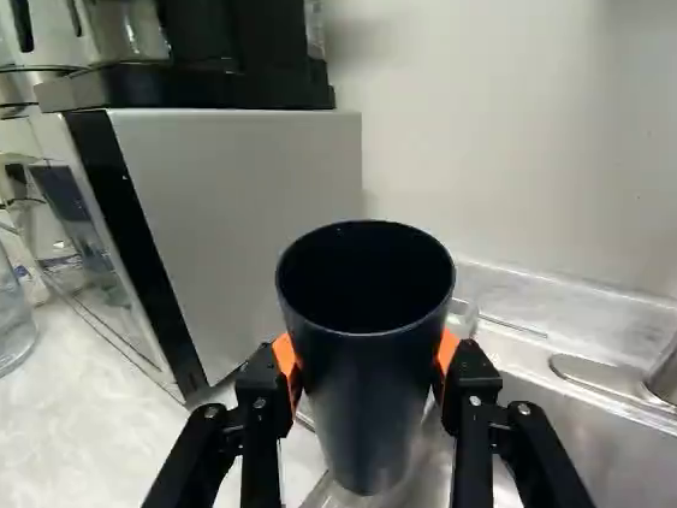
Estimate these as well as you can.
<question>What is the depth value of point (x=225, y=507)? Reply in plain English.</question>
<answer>It's roughly 24.8 cm from the lens.</answer>
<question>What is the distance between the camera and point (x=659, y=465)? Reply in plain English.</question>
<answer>The camera is 26.8 cm from point (x=659, y=465).</answer>
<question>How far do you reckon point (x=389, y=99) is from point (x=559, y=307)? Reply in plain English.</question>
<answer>That's roughly 43.9 cm.</answer>
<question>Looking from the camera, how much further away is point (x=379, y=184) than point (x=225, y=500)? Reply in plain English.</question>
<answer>It's 30.9 cm deeper.</answer>
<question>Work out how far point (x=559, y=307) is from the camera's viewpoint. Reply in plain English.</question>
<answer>Estimated at 40.9 cm.</answer>
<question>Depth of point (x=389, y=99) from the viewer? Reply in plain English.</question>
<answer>It's roughly 49.6 cm from the lens.</answer>
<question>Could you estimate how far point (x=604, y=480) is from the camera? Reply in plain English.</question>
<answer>Depth: 30.5 cm.</answer>
